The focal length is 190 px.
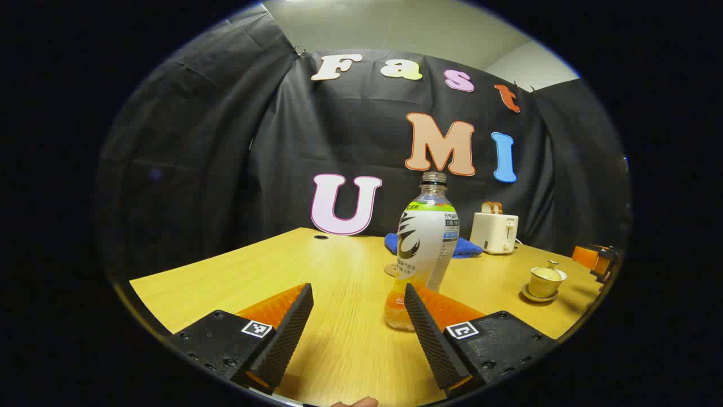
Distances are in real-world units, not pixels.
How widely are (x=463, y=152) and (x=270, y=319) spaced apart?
3.119ft

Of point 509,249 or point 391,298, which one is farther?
point 509,249

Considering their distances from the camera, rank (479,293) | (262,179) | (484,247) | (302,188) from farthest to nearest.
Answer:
(302,188) → (262,179) → (484,247) → (479,293)

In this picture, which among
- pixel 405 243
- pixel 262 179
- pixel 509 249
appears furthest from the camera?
pixel 262 179

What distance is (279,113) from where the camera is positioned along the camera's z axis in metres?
0.75

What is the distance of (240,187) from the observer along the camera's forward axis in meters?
0.68

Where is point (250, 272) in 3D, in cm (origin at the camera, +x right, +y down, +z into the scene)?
(-22.3, 15.7, 29.1)

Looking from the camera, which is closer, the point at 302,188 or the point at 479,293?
the point at 479,293

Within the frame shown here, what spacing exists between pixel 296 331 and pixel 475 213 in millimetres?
869

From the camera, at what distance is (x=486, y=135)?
749 mm

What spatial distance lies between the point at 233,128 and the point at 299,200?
49.8 cm

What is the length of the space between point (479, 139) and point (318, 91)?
922 mm

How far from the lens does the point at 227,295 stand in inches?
7.36

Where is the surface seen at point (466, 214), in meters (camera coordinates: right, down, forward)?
(0.513, 0.058, 0.781)

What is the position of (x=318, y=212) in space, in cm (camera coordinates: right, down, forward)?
(-19.5, 4.4, 81.5)

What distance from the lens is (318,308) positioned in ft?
0.72

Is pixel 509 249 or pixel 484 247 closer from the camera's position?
pixel 509 249

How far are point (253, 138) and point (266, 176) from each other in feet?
0.78

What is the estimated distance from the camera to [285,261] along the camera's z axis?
391mm

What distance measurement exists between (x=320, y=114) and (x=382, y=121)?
0.33 m

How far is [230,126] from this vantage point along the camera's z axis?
54.9 centimetres

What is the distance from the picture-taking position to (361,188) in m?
0.82

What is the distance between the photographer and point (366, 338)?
0.522ft
